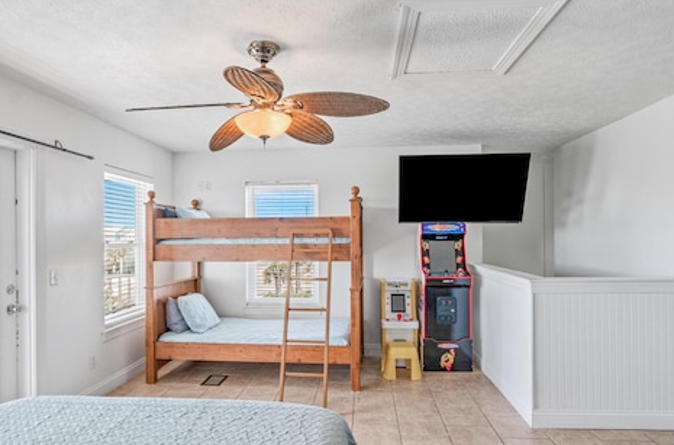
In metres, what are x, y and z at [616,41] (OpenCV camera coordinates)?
(1.53, -0.99, 1.98)

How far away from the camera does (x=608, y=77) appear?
2453 mm

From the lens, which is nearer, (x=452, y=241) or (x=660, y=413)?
(x=660, y=413)

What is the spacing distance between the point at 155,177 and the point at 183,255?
50.2 inches

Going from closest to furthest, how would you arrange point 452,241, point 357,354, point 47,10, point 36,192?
point 47,10 < point 36,192 < point 357,354 < point 452,241

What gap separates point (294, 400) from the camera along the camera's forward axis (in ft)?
10.5

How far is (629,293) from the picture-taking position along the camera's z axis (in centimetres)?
260

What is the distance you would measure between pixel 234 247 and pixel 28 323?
5.13 ft

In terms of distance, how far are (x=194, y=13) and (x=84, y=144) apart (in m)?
2.10

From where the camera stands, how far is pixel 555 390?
265 cm

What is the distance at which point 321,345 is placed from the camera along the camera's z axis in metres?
3.50

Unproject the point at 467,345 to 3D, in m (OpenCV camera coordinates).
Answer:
(1.38, 1.30, 3.81)

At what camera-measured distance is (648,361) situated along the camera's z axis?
8.43 feet

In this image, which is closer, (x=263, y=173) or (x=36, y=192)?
(x=36, y=192)

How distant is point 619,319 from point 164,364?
166 inches

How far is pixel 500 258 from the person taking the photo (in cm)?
469

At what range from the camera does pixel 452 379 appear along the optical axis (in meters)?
3.62

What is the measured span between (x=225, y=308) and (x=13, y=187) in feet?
8.07

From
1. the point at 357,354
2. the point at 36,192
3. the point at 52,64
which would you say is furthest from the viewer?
the point at 357,354

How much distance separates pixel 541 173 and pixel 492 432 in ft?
11.1

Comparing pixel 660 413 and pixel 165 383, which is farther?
pixel 165 383

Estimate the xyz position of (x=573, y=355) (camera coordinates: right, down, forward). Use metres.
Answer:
(1.76, 0.99, 2.65)

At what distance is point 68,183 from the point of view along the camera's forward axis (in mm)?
3114
